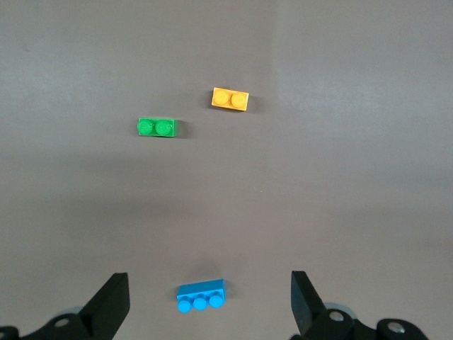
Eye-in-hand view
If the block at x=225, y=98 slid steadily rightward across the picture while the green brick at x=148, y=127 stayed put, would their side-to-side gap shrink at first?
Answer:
no
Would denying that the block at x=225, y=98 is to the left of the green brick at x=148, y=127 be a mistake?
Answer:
no
